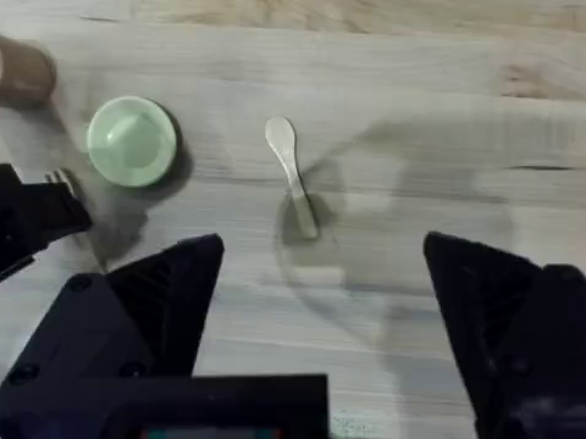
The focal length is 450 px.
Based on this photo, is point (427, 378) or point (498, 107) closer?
point (498, 107)

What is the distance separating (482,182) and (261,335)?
243mm

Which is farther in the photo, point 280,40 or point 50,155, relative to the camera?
point 50,155

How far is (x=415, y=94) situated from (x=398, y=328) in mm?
210

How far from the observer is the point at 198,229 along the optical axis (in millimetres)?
413

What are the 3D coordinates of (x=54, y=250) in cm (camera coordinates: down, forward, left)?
(2.9, 43.1, 22.2)

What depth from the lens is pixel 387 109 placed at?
381 millimetres

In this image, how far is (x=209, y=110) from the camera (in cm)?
39.9

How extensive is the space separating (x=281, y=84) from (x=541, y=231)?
261mm

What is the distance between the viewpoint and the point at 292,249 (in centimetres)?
40.6

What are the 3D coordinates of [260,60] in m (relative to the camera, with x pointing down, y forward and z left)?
(-0.139, 0.388, 0.028)

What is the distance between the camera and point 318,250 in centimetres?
40.4

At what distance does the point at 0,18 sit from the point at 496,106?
1.449 feet

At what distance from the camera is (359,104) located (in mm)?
383

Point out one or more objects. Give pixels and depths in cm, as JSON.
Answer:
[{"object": "spoon", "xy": [293, 174], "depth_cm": 39.6}]

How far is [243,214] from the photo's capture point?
0.41 m

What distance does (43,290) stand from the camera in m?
0.44
